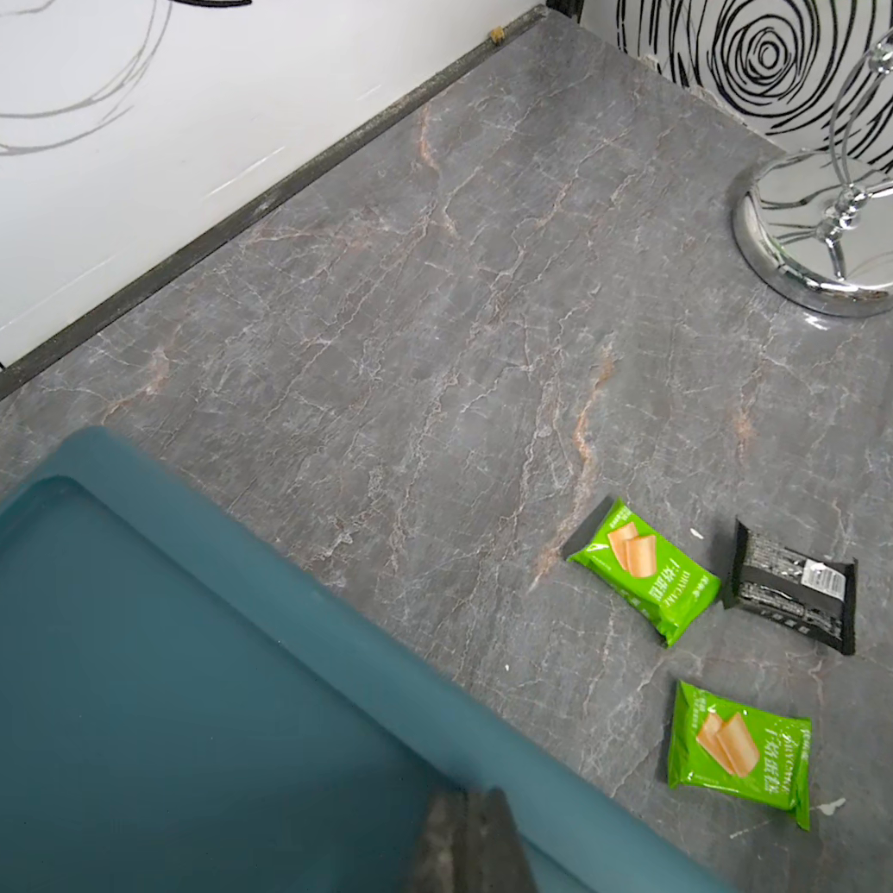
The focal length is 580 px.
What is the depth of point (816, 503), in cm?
37.6
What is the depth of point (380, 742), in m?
0.106
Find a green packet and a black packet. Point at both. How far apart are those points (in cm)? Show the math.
Green packet: pixel (741, 748), depth ~ 30.2 cm
Black packet: pixel (788, 586), depth ~ 33.4 cm
Offset across the image ~ 8.5 cm
Depth offset = 33.4 - 30.2 = 3.2 cm
Total distance = sqrt(offset across the image**2 + depth offset**2) = sqrt(8.5**2 + 3.2**2) = 9.1 cm
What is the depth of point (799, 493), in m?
0.378
